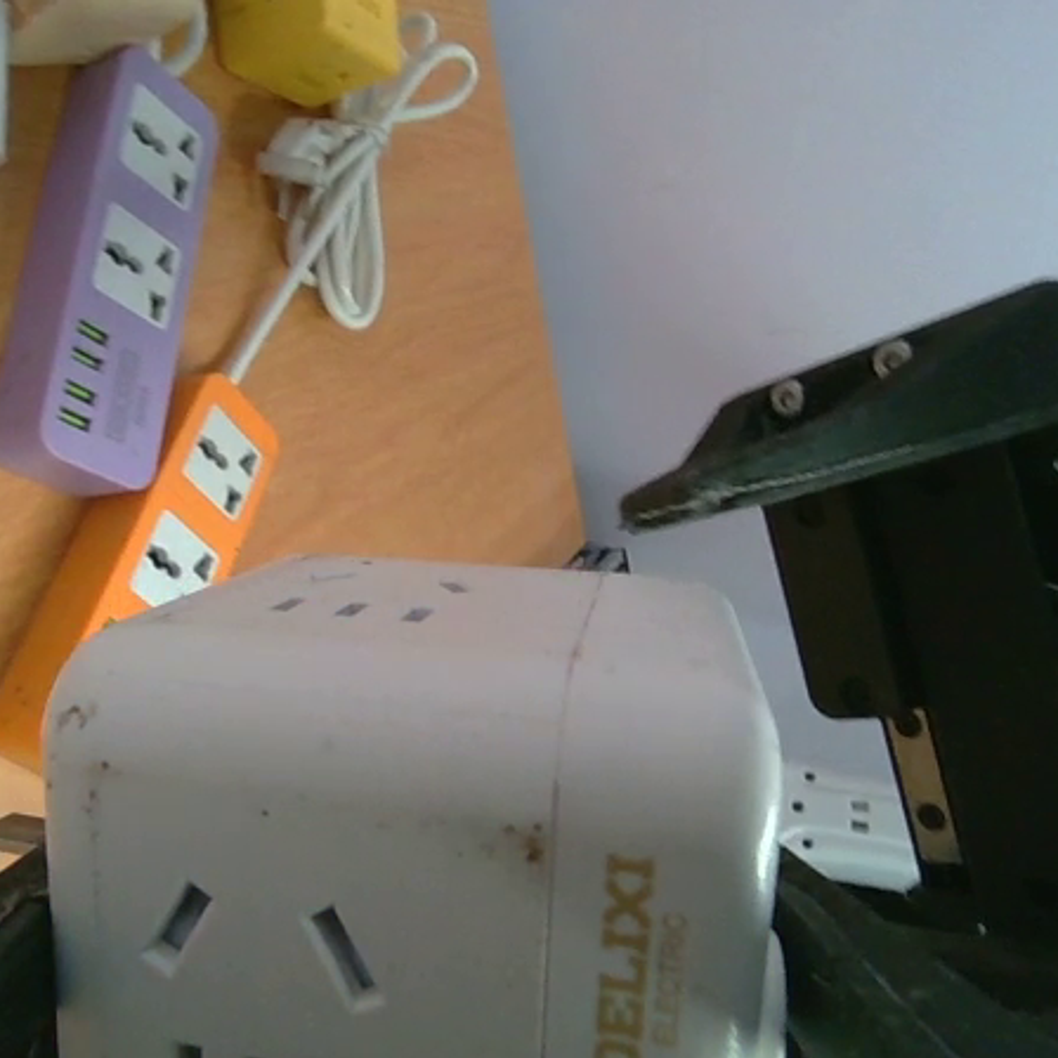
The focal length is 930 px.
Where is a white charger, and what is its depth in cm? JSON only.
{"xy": [414, 848], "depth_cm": 6.8}
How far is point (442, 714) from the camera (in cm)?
6.9
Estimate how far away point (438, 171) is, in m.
0.570
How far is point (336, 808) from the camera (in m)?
0.069
